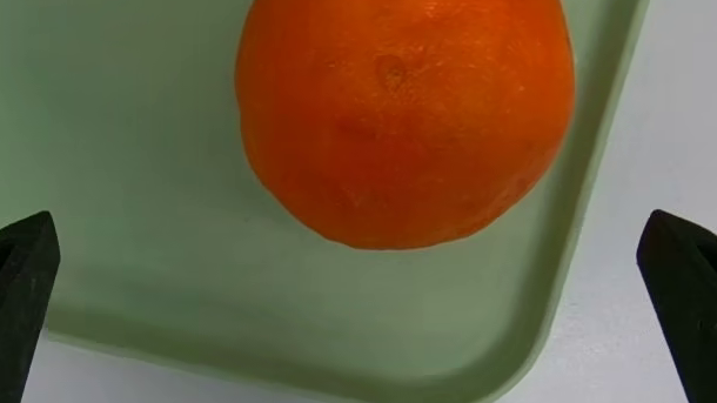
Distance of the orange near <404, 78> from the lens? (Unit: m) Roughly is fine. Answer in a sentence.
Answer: The distance from the camera to the orange near <404, 78> is 0.14 m.
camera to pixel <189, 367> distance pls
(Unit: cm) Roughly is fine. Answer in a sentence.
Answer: Pixel <189, 367> has a depth from the camera of 22 cm.
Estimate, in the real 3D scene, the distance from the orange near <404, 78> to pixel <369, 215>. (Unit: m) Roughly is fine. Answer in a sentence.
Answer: The real-world distance between the orange near <404, 78> and pixel <369, 215> is approximately 0.03 m.
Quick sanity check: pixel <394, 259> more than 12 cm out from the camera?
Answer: Yes
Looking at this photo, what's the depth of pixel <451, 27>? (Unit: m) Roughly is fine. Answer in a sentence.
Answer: Relative to the camera, pixel <451, 27> sits at a depth of 0.14 m.
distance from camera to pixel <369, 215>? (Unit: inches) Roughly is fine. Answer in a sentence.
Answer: Pixel <369, 215> is at a depth of 6 in.
